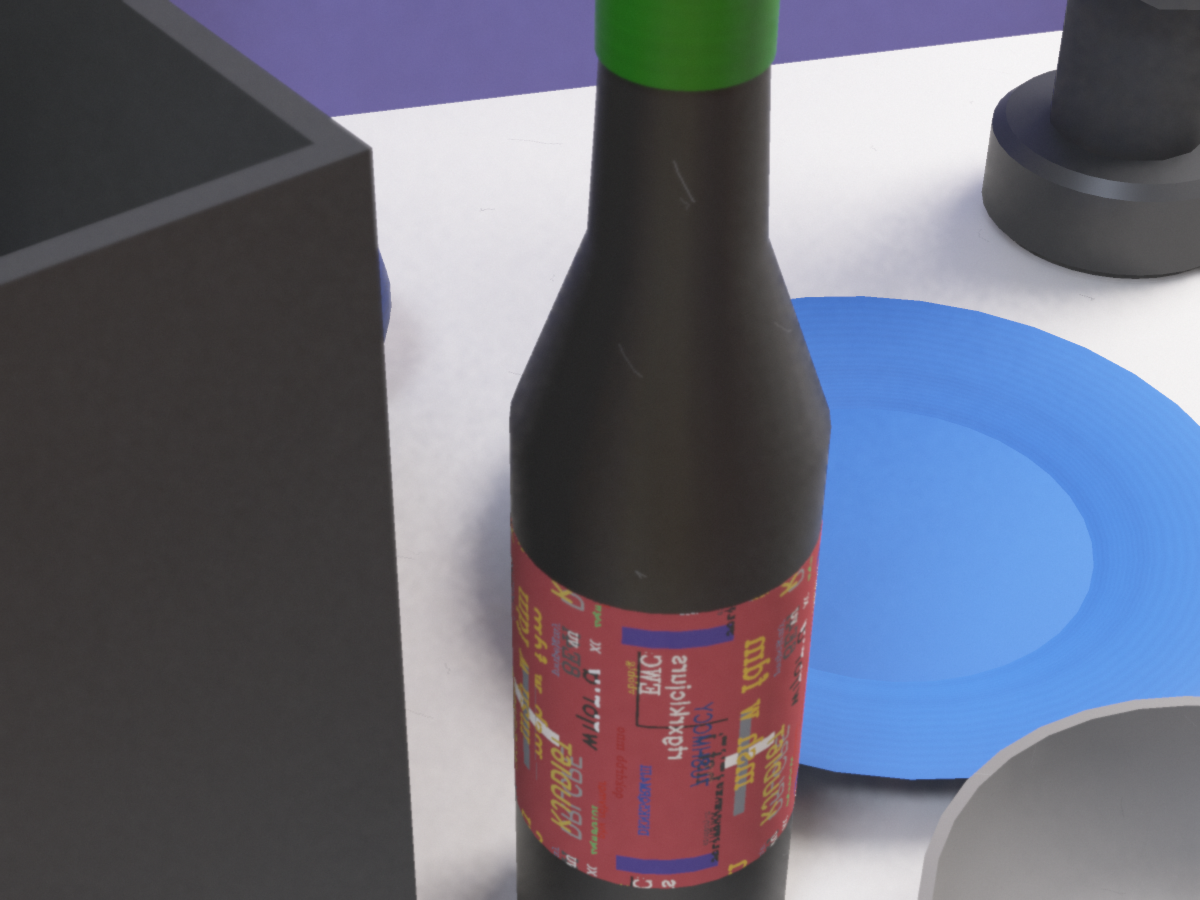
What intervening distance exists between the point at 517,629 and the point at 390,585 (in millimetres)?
60

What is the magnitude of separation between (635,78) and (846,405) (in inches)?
11.59

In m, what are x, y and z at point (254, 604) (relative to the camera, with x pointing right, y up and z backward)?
(-0.056, -0.025, -0.352)

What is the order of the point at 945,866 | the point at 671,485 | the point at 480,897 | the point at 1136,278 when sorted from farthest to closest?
the point at 1136,278
the point at 480,897
the point at 945,866
the point at 671,485

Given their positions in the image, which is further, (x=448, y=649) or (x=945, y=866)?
(x=448, y=649)

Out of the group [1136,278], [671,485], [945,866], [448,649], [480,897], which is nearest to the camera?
[671,485]

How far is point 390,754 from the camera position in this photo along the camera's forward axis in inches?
15.53

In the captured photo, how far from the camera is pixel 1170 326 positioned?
673 mm

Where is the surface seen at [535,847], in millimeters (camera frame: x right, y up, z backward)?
(-13, -83, -455)

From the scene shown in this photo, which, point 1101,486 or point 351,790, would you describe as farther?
point 1101,486

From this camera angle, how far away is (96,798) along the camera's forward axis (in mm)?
351

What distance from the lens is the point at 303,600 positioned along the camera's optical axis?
359mm

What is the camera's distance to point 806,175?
0.74 m

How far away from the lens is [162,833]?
0.37 meters

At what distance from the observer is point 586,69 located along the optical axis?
91.8 centimetres

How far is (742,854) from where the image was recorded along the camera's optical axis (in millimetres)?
444

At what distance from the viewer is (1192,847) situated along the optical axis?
19.43 inches

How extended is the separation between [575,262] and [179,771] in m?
0.11

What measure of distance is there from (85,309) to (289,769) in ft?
0.36

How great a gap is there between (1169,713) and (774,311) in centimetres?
17.3

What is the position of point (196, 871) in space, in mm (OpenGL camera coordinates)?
(-70, -73, -376)

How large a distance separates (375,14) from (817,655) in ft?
1.39
